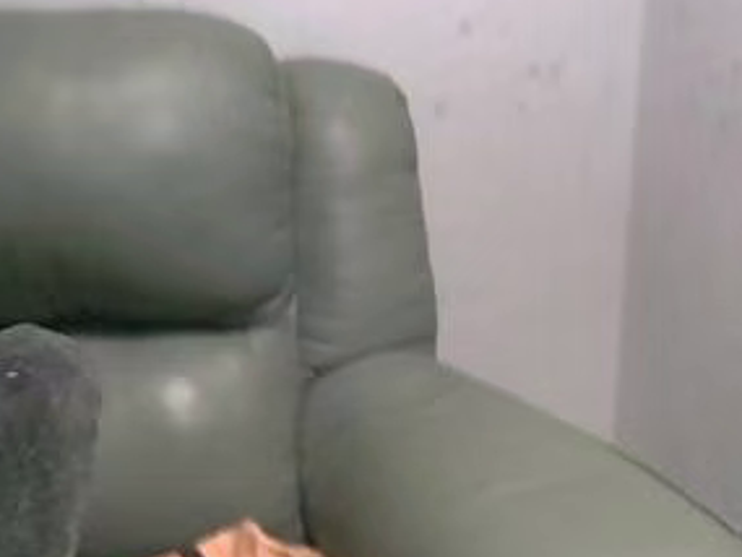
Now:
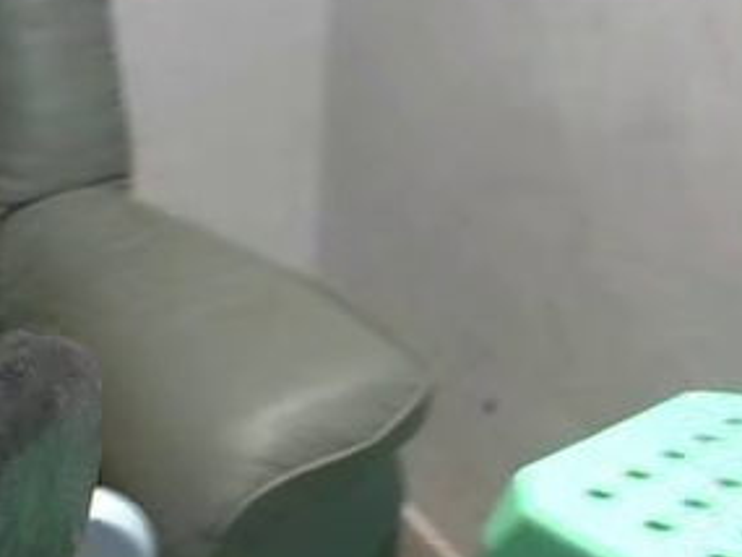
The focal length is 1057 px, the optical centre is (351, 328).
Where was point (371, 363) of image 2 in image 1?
[704, 555]
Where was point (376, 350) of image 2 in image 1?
[710, 540]
